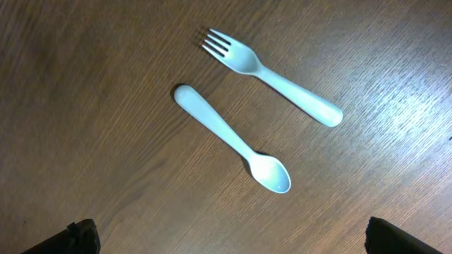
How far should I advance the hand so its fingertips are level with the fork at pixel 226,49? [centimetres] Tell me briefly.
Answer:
That'd be 19.0 centimetres.
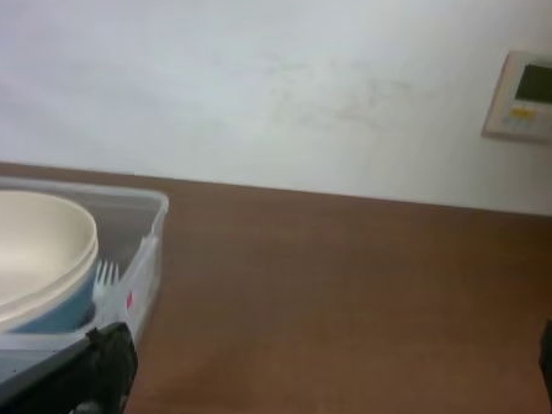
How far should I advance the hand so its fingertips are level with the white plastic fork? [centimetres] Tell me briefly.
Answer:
That'd be 25.4 centimetres.
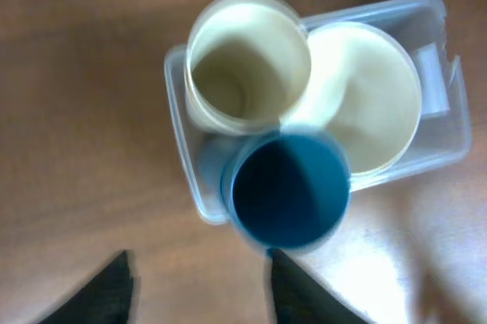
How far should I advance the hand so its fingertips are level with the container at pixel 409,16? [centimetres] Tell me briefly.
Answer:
That'd be 30.7 centimetres.
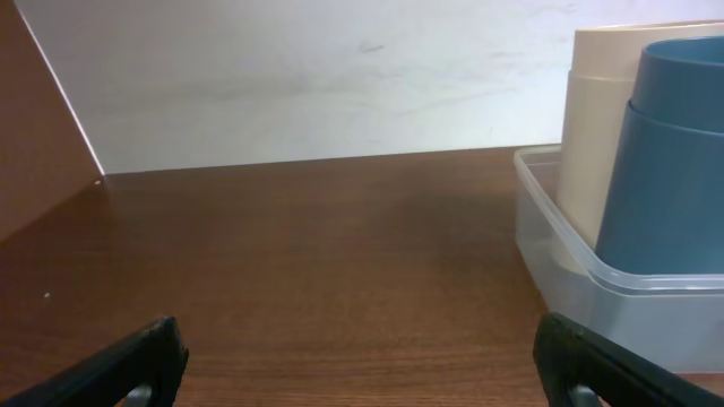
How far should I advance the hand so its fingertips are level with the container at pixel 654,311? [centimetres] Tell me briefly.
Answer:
That'd be 9.8 centimetres.
